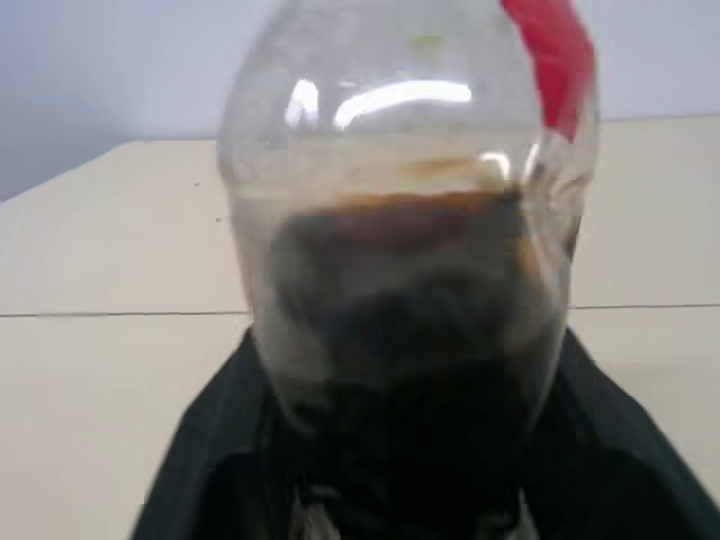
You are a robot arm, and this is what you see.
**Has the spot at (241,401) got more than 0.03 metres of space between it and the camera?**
yep

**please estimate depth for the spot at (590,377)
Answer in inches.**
That's 2.7 inches.

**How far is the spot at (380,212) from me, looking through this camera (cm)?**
About 8.8 centimetres from the camera.

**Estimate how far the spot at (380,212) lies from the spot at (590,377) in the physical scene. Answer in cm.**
Straight line: 4.7 centimetres.

